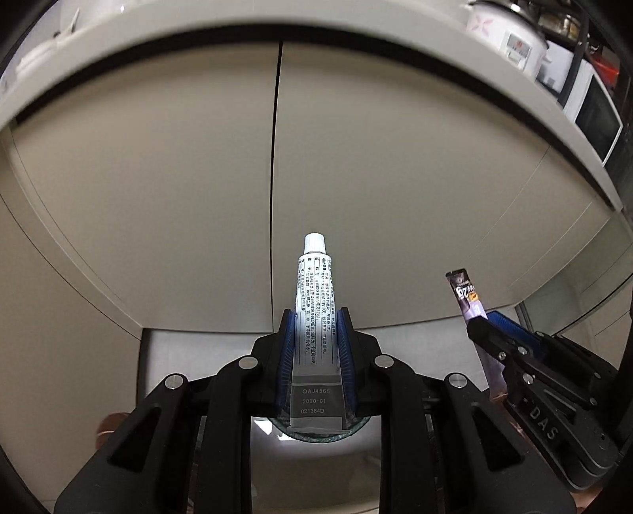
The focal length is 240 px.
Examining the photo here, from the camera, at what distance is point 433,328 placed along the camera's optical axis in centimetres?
85.8

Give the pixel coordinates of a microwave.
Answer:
[594,106]

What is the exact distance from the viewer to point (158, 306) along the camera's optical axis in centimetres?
48.9

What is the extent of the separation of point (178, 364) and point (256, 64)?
0.824m

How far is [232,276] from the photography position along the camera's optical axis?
409 mm

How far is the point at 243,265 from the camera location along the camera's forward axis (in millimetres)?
383

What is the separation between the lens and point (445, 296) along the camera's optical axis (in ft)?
1.956

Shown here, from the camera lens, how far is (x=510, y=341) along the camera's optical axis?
107mm

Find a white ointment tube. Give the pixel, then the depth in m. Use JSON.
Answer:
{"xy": [314, 300], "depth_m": 0.123}

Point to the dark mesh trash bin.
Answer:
[316,434]

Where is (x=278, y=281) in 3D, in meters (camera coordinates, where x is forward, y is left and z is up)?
(0.433, 0.065, -0.038)

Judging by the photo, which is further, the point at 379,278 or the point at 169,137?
the point at 379,278

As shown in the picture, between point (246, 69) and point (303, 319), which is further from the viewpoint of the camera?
point (246, 69)

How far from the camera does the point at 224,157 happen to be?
22.1 cm

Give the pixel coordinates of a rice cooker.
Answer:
(510, 35)

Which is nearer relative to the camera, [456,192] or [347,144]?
[347,144]

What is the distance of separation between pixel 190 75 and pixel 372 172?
0.701 ft

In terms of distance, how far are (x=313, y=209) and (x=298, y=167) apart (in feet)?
0.218

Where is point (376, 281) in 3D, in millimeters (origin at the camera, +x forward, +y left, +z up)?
(471, -124, -43)

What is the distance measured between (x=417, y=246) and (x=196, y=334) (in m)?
0.724

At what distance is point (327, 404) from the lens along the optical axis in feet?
0.284
